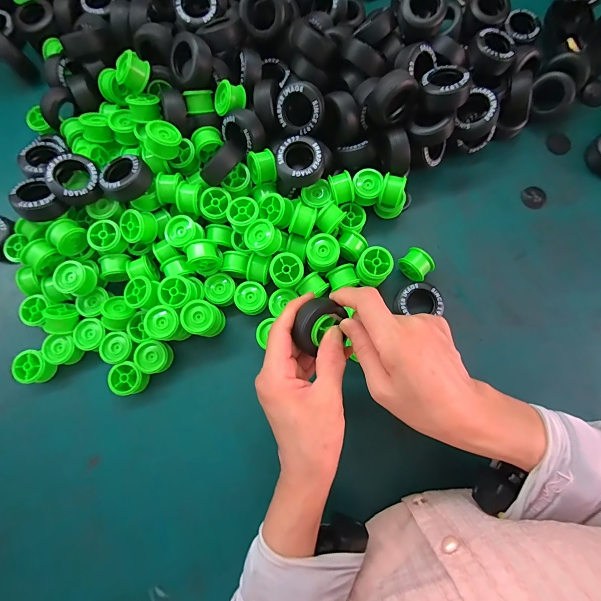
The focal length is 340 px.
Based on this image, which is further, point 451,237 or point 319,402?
point 451,237

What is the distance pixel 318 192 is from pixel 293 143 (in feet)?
0.180

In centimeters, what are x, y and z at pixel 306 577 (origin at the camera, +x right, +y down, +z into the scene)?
(0.4, 20.0, 24.5)

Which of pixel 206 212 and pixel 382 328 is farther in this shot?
pixel 206 212

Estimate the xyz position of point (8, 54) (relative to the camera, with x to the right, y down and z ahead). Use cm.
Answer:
(-34.3, -29.0, 39.8)

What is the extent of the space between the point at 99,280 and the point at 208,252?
129mm

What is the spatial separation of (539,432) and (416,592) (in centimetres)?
14.0

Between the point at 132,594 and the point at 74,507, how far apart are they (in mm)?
104

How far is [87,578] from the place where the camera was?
0.344 metres

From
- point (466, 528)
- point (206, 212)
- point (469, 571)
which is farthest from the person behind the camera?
point (206, 212)

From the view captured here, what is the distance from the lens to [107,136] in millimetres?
384

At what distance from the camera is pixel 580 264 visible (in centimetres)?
38.1

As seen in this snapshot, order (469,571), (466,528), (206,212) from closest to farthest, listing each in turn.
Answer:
(469,571) < (466,528) < (206,212)

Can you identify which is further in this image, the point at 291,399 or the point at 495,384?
the point at 495,384

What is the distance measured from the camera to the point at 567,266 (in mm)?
381

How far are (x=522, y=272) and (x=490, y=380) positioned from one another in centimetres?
12.9

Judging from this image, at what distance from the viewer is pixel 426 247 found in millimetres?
395

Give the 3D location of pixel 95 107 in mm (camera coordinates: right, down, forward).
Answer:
(-239, -225, 394)

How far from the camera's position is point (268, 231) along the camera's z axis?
340 millimetres

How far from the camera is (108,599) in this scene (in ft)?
1.104

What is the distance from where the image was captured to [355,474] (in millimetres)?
349

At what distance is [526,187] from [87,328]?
0.529m

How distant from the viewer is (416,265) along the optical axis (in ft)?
1.169
